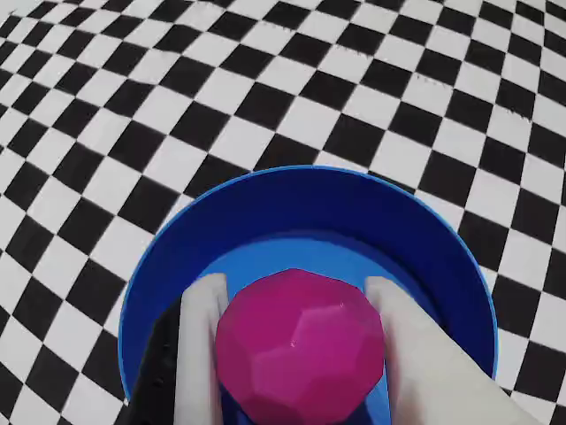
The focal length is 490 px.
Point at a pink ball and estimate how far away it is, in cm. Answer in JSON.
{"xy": [299, 334], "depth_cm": 8.2}
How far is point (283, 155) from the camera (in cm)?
18.7
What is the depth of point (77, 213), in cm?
17.1
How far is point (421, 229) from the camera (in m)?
0.143
